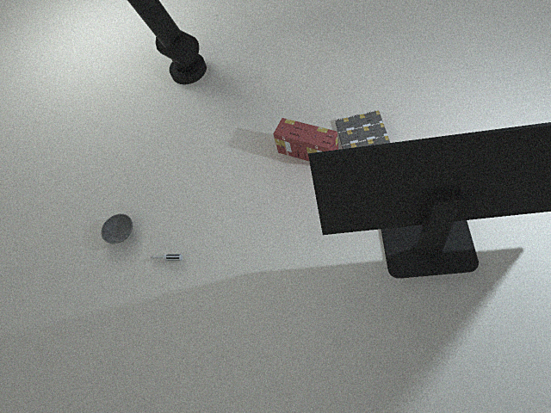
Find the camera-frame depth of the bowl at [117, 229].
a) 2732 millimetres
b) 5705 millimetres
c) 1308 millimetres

c

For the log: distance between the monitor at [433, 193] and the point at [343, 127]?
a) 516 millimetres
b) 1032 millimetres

a

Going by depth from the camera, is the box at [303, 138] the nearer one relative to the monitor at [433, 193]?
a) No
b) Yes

a

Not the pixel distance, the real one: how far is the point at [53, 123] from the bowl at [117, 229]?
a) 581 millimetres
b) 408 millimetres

a

